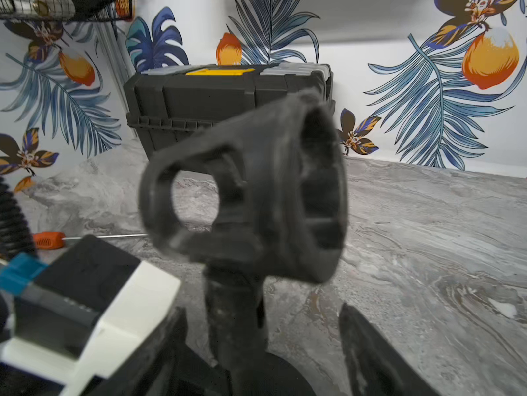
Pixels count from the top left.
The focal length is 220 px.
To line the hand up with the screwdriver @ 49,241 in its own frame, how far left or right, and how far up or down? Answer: 12.6 inches left, 4.6 inches down
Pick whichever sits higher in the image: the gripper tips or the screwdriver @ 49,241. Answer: the screwdriver @ 49,241
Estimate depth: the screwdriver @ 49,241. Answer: 12.8 inches
